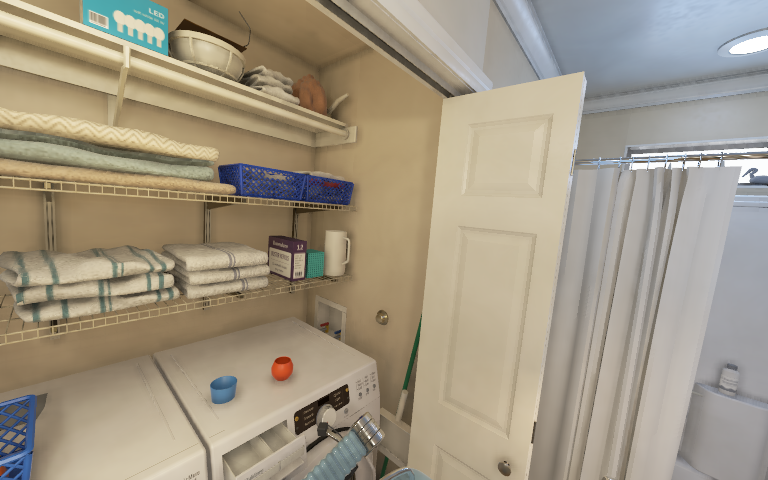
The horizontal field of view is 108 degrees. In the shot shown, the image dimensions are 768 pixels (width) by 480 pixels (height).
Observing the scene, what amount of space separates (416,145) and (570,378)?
1.266 m

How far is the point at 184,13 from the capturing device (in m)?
1.226

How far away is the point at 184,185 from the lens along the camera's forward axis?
3.112ft

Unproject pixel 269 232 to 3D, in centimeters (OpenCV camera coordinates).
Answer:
(-66.6, -4.4, 164.7)

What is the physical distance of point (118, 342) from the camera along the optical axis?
47.29 inches

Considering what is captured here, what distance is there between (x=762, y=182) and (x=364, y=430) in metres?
2.270

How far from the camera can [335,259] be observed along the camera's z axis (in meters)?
1.530

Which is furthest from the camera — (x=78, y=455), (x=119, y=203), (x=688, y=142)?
(x=688, y=142)

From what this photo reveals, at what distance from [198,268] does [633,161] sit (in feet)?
5.662

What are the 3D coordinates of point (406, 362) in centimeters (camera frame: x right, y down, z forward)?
(11.0, 59.8, 138.2)

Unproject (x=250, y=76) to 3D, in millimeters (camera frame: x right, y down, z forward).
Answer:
(-595, -729, 1262)

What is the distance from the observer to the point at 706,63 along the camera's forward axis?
4.532 feet

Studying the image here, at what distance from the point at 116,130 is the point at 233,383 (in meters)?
0.874

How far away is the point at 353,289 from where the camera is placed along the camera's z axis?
161.3 cm

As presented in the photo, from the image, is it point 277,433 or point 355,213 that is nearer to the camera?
point 277,433

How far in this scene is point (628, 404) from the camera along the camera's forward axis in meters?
1.143

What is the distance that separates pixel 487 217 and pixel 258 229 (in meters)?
1.252

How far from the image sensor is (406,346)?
4.526 feet

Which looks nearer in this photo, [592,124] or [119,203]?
[119,203]

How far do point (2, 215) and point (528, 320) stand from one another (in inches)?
67.61

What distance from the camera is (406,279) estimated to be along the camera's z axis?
1.368 metres

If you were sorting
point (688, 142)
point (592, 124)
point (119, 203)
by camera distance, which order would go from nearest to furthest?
point (119, 203), point (688, 142), point (592, 124)

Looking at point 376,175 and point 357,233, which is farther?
point 357,233
